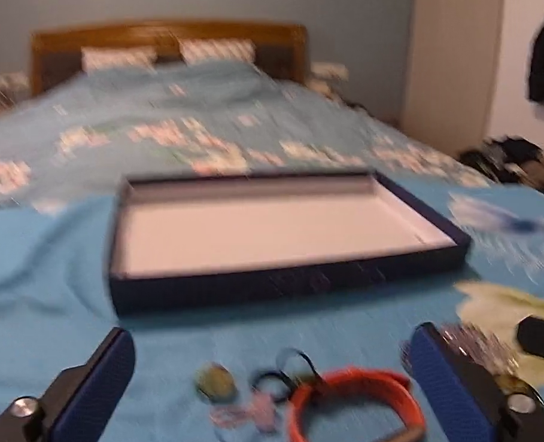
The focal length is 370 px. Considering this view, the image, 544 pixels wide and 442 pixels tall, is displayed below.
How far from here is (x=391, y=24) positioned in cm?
234.2

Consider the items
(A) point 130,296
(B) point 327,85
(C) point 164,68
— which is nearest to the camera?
(A) point 130,296

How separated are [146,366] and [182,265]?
105 millimetres

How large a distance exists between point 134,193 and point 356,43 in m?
2.465

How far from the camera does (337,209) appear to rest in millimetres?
396

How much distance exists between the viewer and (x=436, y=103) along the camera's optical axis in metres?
2.271

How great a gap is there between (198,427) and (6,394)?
0.112m

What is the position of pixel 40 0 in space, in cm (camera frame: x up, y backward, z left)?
(144.4, -172.1, 150.2)

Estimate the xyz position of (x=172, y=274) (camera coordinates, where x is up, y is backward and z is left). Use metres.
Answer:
(-0.033, -0.220, 0.061)

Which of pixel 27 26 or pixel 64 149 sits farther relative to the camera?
pixel 27 26

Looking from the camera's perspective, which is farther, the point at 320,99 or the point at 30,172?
the point at 320,99

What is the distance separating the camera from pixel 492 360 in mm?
199

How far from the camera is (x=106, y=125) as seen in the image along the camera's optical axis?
89.1 centimetres

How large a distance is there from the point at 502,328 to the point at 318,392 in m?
0.158

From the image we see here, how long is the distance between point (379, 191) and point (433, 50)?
2327 mm

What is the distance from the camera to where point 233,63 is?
1945 millimetres

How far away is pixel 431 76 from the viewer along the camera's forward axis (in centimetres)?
227.0

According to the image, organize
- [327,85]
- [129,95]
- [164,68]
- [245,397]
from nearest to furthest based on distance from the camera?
[245,397] → [129,95] → [164,68] → [327,85]

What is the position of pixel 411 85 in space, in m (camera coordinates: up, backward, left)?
(1.023, -2.512, -1.048)

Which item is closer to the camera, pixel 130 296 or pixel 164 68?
pixel 130 296

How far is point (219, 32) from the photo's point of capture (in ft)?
6.786

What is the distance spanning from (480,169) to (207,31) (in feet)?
5.770

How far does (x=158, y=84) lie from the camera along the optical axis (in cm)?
176.4
